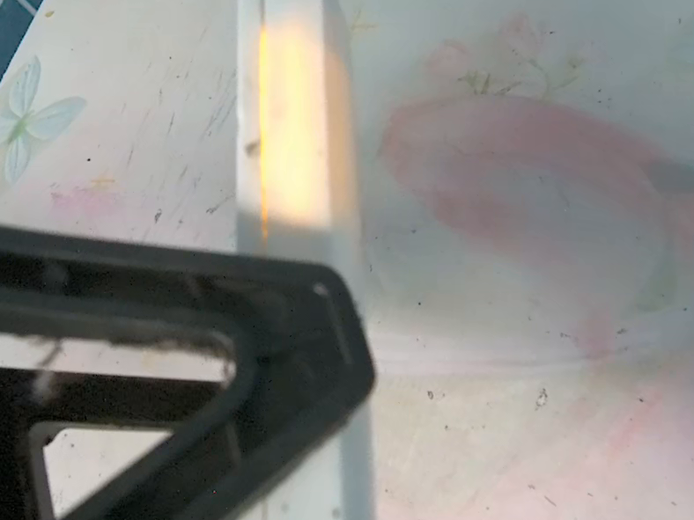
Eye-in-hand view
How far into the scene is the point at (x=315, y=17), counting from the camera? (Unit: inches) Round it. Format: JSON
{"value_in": 3}
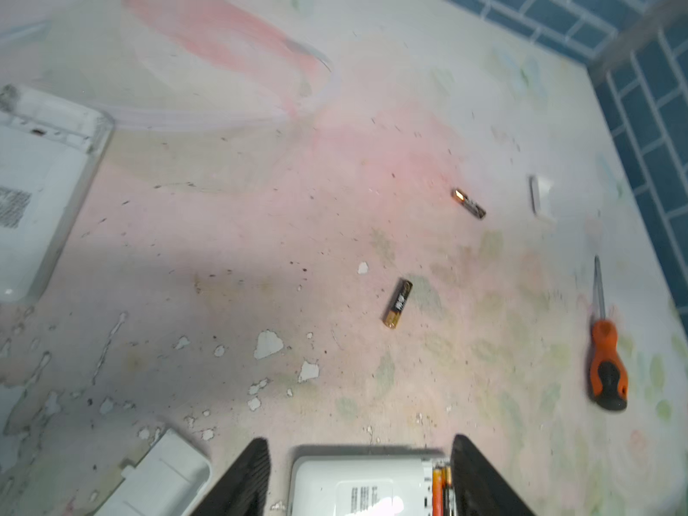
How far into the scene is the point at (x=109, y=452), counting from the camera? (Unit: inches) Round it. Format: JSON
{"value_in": 6}
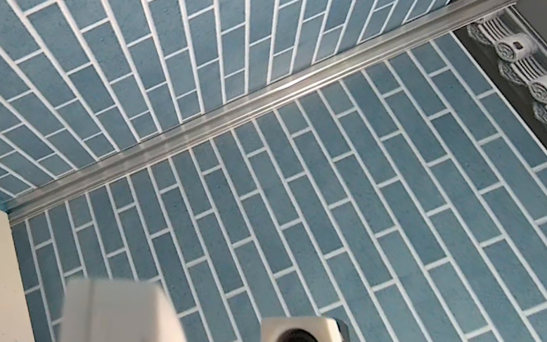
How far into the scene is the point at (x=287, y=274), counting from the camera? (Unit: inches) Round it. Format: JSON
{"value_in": 31}
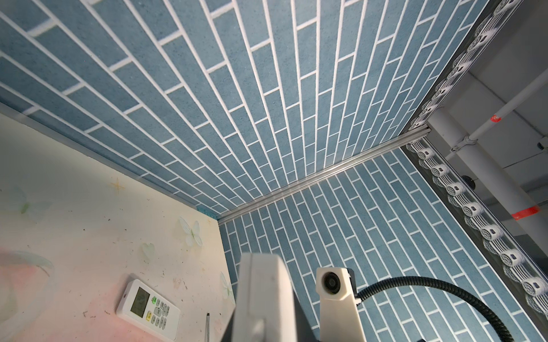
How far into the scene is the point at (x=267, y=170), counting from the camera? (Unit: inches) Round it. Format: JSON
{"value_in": 26}
